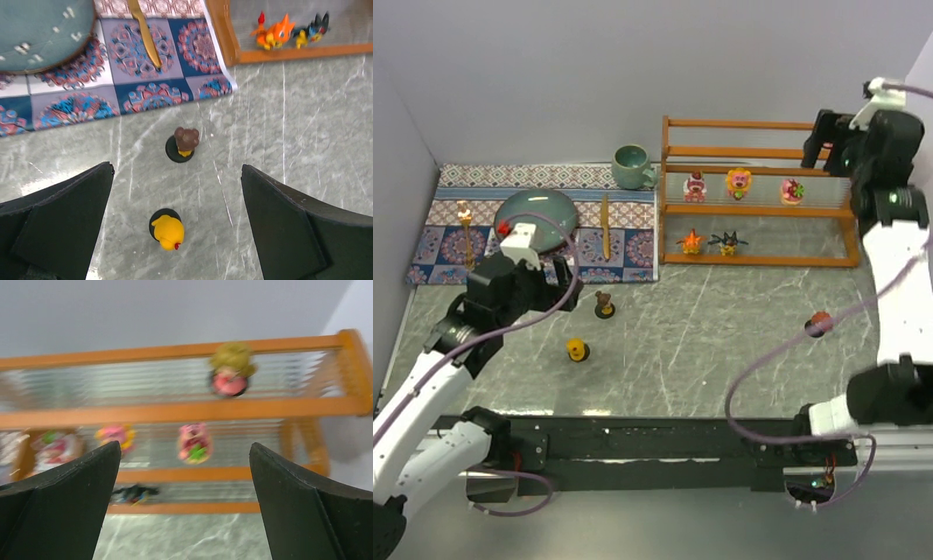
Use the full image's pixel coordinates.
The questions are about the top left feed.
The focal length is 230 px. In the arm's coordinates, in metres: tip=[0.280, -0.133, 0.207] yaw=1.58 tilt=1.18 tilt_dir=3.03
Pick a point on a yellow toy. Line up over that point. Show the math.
Yellow toy: pixel (167, 231)
Where the gripper would land: (145, 189)
Error right in the picture ~ 0.025 m
Error up in the picture ~ -0.051 m
Picture right, in the arm's axes = (cos(yaw), sin(yaw)) = (cos(1.58), sin(1.58)) = (-0.009, 1.000)
Picture up, in the arm's axes = (-sin(yaw), cos(yaw)) = (-1.000, -0.009)
Move = error right * picture right + error up * picture up = 0.025 * (-0.009, 1.000) + (-0.051) * (-1.000, -0.009) = (0.051, 0.025) m
New position = tip + move = (0.280, -0.133) + (0.051, 0.025) = (0.331, -0.108) m
Length of the move = sqrt(0.051**2 + 0.025**2) = 0.057 m
Already lined up (within 0.02 m)? 0.057 >= 0.02, so no
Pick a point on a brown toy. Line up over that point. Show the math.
Brown toy: pixel (185, 142)
Where the gripper would land: (145, 189)
Error right in the picture ~ 0.046 m
Error up in the picture ~ 0.062 m
Picture right, in the arm's axes = (cos(yaw), sin(yaw)) = (cos(1.58), sin(1.58)) = (-0.009, 1.000)
Picture up, in the arm's axes = (-sin(yaw), cos(yaw)) = (-1.000, -0.009)
Move = error right * picture right + error up * picture up = 0.046 * (-0.009, 1.000) + 0.062 * (-1.000, -0.009) = (-0.062, 0.045) m
New position = tip + move = (0.280, -0.133) + (-0.062, 0.045) = (0.218, -0.088) m
Length of the move = sqrt((-0.062)**2 + 0.045**2) = 0.077 m
Already lined up (within 0.02 m)? 0.077 >= 0.02, so no
